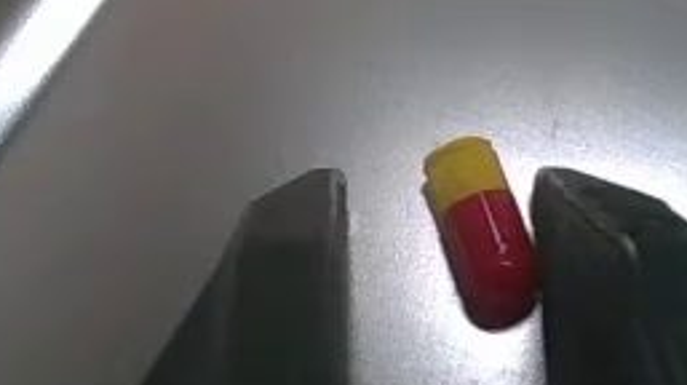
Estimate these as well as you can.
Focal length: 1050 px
**longest dimension the red-yellow capsule**
about 1.9 cm

